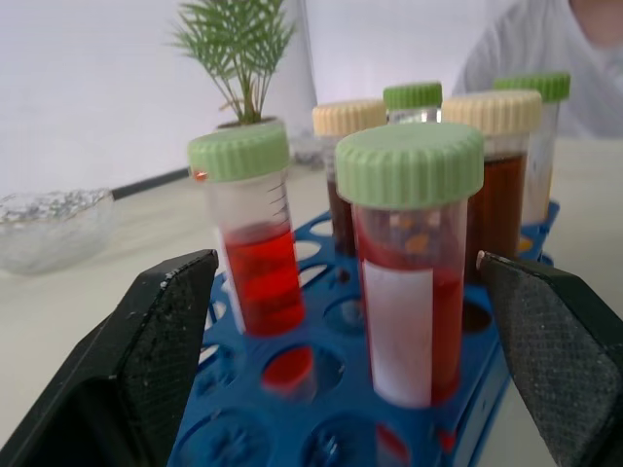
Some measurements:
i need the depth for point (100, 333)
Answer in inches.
I'd say 2.4 inches.
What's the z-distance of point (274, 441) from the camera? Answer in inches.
About 4.2 inches.
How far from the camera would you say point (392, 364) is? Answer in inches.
Close to 4.2 inches.
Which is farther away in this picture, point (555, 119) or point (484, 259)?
I think point (555, 119).
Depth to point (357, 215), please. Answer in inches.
Looks like 3.9 inches.
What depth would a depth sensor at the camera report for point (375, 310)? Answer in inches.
Estimated at 4.1 inches.
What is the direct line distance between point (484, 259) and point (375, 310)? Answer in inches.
Around 1.3 inches.
